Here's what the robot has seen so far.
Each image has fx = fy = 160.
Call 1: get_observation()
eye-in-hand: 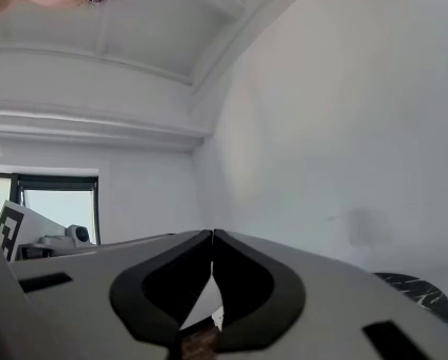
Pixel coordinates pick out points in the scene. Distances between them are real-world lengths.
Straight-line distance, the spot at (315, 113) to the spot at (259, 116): forty-two centimetres.
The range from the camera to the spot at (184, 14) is one hundred twenty-one centimetres.
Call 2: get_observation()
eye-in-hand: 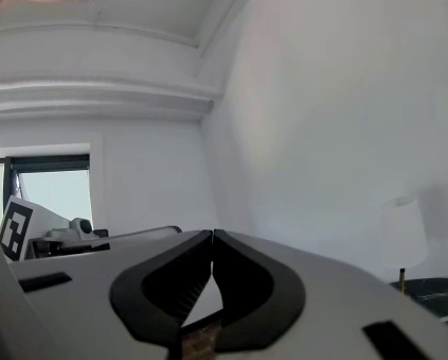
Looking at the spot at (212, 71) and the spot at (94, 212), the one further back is the spot at (212, 71).
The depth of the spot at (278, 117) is eighty-two centimetres.
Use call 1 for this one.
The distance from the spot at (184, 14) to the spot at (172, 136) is one hundred forty-six centimetres.
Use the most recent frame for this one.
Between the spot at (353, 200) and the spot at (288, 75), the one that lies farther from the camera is the spot at (288, 75).
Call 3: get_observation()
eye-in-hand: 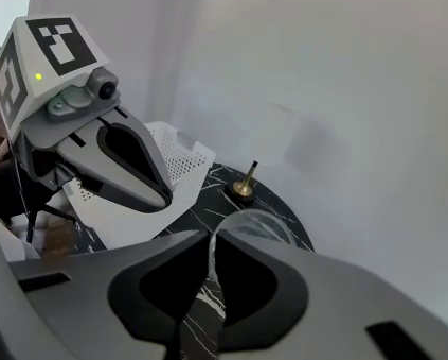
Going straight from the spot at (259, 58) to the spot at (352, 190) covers sixty-five centimetres.
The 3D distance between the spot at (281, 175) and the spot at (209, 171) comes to thirty-two centimetres.
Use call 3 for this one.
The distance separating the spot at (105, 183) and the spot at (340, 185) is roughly sixty-seven centimetres.
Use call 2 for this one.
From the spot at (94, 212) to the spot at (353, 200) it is one hundred fifty-five centimetres.
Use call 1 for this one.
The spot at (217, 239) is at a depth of eleven centimetres.
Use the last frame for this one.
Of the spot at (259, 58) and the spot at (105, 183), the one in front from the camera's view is the spot at (105, 183).
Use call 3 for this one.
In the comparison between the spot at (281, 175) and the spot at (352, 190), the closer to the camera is the spot at (352, 190).
